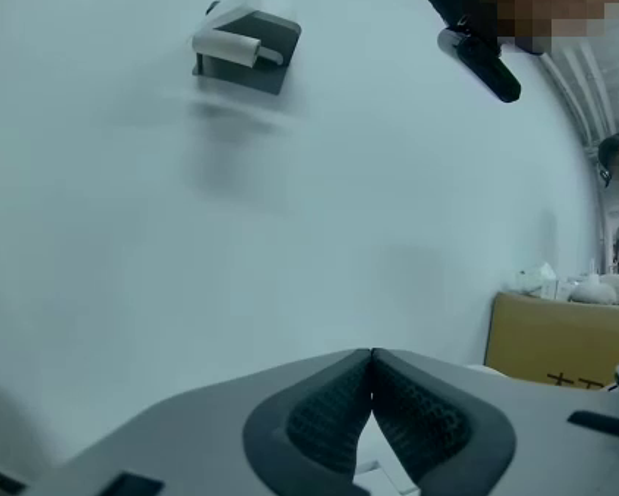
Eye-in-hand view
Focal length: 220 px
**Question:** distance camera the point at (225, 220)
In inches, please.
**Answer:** 15.5 inches

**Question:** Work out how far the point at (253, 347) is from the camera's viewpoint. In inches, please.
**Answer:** 15.8 inches

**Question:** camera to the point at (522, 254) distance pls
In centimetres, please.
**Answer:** 60.6 centimetres

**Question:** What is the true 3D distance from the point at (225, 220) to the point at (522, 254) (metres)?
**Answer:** 0.994 metres

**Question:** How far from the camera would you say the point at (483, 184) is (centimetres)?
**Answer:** 54.4 centimetres

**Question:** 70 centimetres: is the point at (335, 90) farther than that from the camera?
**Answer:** nope

